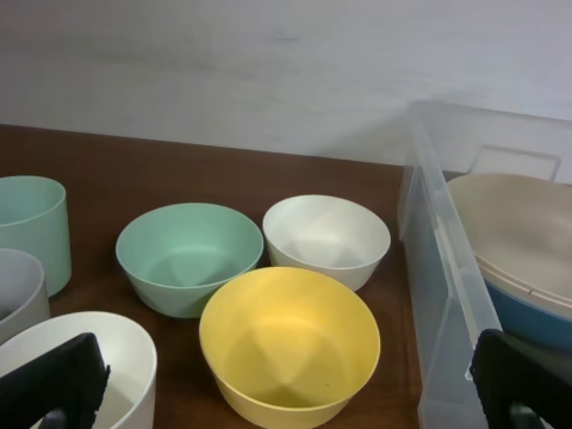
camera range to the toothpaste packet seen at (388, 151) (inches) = not in frame
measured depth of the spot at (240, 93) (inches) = 22.7
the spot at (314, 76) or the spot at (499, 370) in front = spot at (499, 370)
